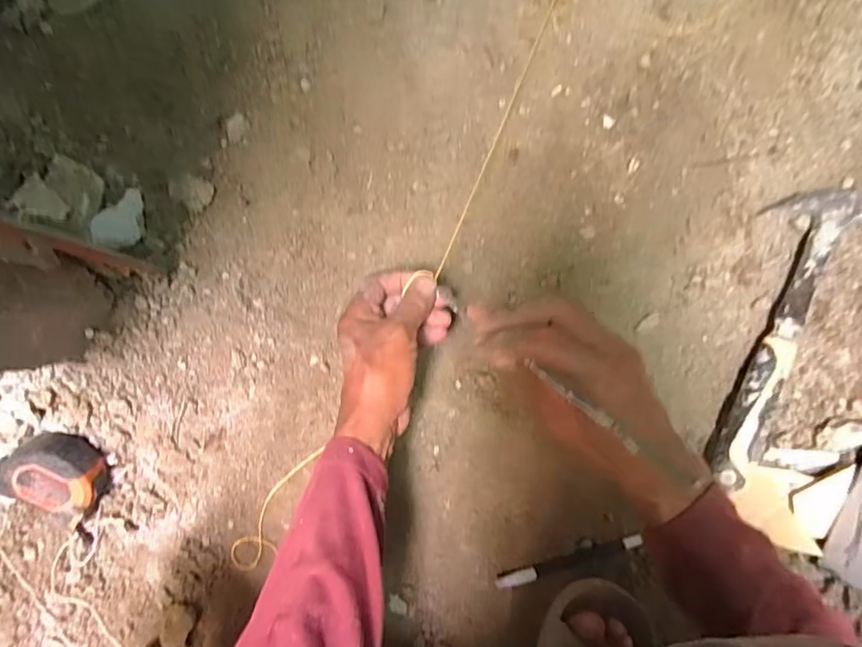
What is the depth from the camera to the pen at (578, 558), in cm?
45.7
